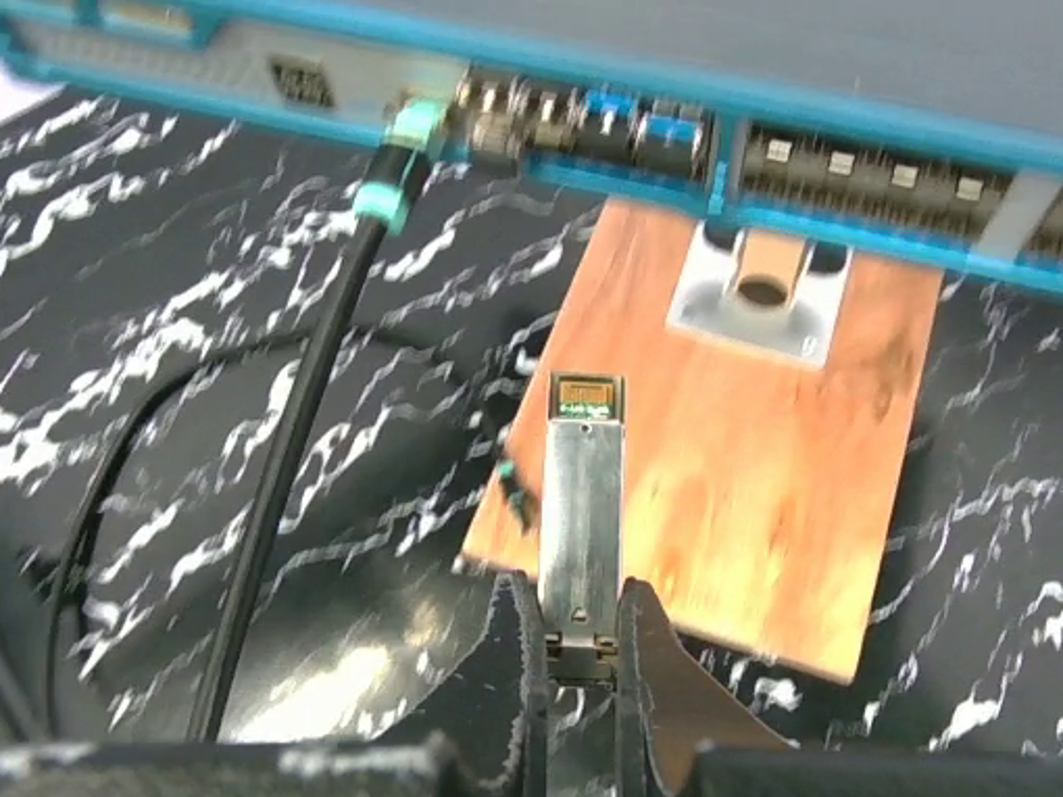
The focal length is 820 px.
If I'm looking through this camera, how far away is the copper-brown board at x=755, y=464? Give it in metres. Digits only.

0.469

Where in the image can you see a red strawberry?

Not in frame.

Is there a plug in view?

Yes.

